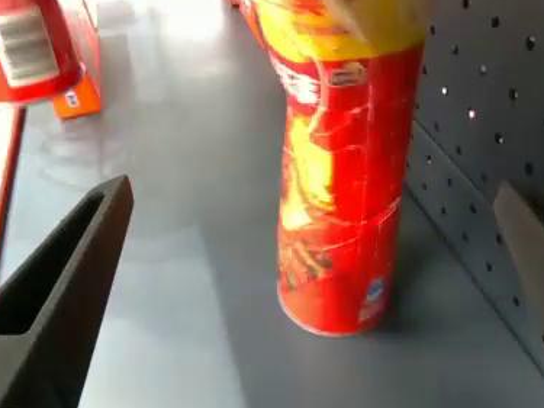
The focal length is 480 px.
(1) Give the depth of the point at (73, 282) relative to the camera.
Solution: It's about 8.8 centimetres away.
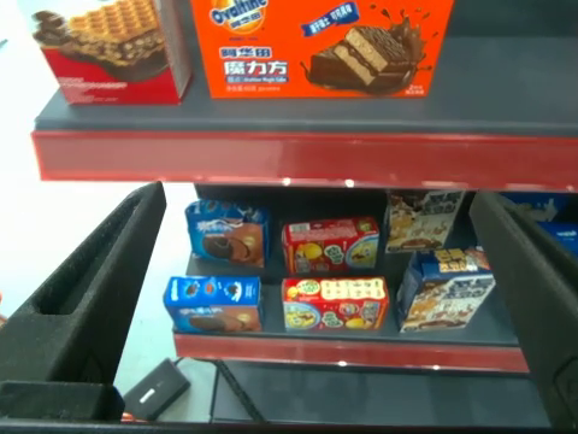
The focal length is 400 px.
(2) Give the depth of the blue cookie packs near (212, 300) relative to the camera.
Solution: It's about 55.2 centimetres away.
